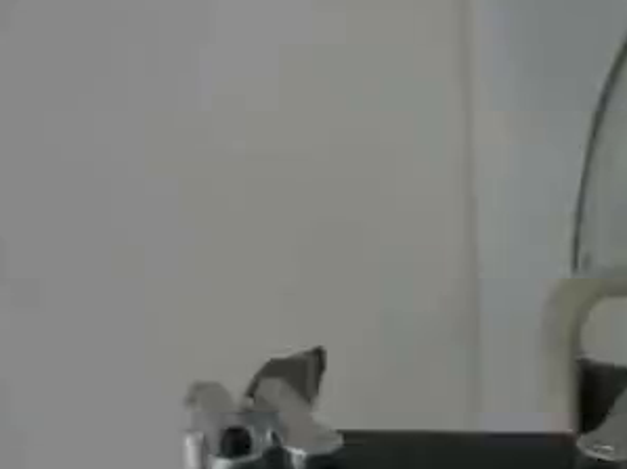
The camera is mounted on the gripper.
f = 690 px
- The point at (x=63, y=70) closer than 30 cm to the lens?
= No
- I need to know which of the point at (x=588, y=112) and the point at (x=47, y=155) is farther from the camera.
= point at (x=47, y=155)
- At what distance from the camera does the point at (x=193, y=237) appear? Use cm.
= 57.9
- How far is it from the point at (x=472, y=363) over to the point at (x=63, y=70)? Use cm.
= 41.1
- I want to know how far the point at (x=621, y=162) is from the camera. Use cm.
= 28.5
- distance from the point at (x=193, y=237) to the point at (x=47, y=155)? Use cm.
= 12.9
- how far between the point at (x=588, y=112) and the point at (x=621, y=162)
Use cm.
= 4.7
